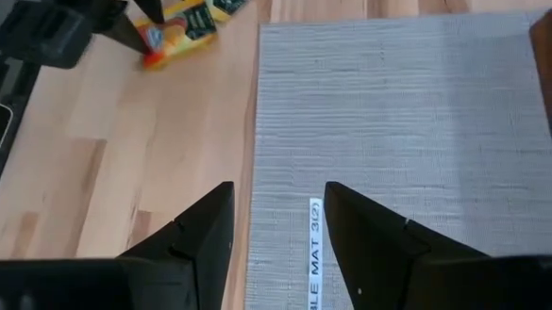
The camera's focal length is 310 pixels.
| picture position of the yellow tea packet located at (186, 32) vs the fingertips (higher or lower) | higher |
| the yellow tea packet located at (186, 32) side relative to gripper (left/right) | left |
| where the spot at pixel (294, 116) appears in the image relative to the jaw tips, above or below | above |
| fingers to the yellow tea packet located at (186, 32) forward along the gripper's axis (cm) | 21.4 |
